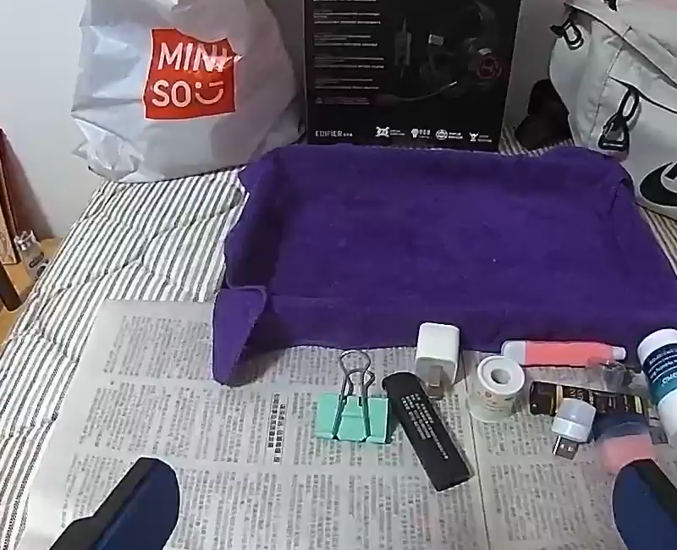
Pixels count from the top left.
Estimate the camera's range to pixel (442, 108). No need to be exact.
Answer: 52 centimetres
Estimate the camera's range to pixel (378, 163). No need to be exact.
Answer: 47 centimetres
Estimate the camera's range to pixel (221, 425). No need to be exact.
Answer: 30 centimetres
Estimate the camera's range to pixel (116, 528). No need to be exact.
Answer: 8 centimetres
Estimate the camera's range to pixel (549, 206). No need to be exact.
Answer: 45 centimetres
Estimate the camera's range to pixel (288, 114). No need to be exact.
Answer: 54 centimetres
